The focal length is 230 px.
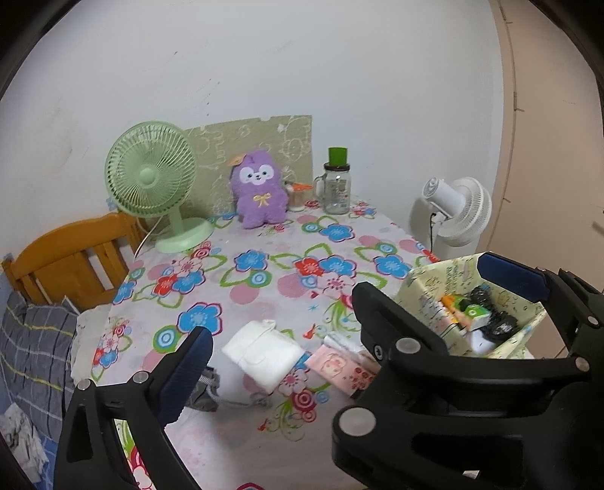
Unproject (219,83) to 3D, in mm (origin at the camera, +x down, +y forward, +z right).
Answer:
(-496, 463, -234)

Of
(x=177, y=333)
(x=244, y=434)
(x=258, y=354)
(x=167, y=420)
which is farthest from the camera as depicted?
(x=177, y=333)

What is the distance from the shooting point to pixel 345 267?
44.2cm

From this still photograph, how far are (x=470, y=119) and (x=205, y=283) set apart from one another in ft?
3.956

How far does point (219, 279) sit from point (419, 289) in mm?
348

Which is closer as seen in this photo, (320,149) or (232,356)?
(232,356)

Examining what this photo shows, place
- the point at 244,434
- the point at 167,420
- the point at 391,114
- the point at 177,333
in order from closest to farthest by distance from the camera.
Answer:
1. the point at 167,420
2. the point at 244,434
3. the point at 177,333
4. the point at 391,114

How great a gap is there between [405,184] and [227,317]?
2.631 ft

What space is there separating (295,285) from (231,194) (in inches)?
16.35

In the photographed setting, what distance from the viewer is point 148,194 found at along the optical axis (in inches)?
15.07

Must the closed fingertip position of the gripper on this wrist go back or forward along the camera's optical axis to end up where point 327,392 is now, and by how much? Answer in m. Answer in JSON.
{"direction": "forward", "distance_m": 0.114}

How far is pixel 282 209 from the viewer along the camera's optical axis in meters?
0.601

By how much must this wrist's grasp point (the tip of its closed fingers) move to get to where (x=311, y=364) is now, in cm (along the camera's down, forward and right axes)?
(9.1, 14.0, 0.9)

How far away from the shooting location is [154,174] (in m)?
0.364

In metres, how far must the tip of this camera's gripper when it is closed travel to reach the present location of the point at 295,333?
0.202

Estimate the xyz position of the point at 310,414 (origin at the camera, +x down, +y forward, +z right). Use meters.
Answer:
(0.171, 0.222, 0.006)

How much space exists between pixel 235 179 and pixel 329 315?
0.441 meters

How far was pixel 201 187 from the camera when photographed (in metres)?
0.623

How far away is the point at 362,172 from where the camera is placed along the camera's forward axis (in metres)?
0.745

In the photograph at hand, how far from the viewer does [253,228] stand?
0.593m

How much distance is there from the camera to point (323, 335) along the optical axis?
31.5 centimetres

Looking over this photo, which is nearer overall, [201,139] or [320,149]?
[201,139]

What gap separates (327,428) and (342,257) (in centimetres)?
33.0

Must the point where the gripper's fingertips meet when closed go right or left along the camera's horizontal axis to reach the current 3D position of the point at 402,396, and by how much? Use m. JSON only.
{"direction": "right", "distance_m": 0.026}

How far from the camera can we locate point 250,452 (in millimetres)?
182

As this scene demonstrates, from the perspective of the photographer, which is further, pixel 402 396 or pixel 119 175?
pixel 119 175

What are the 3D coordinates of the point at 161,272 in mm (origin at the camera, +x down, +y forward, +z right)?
(20, 448, -319)
